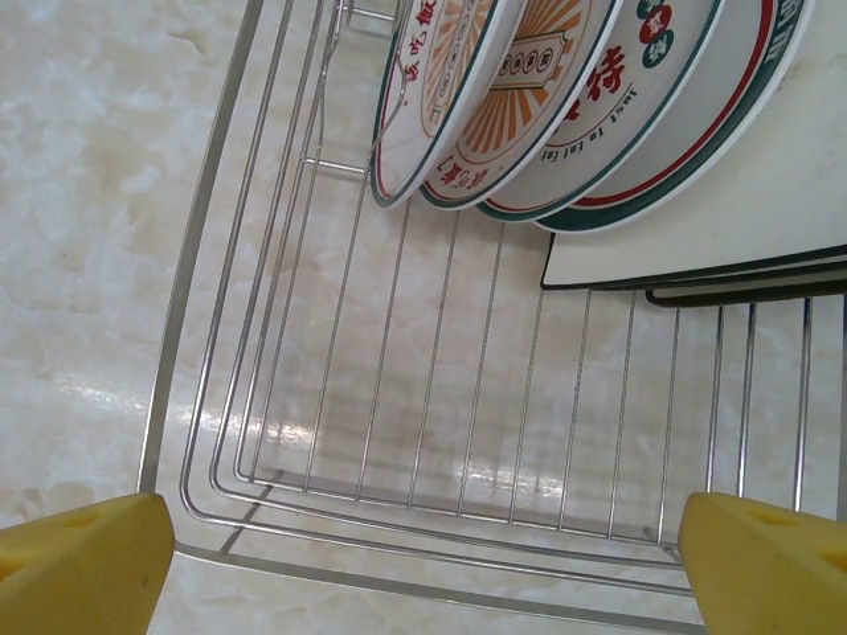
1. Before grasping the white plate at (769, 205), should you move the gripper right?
yes
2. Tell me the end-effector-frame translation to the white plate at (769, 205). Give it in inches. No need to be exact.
6 in right, 1 in up, 6 in forward
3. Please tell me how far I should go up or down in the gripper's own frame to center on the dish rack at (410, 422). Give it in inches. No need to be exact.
5 in down
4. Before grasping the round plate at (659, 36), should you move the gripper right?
yes
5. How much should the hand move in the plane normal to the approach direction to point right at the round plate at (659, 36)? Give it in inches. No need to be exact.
4 in right, 3 in up
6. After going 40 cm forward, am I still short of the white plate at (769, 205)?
no
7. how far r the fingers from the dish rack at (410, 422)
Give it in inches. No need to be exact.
9 in
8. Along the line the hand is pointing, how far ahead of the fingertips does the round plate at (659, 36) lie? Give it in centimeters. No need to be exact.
19 cm
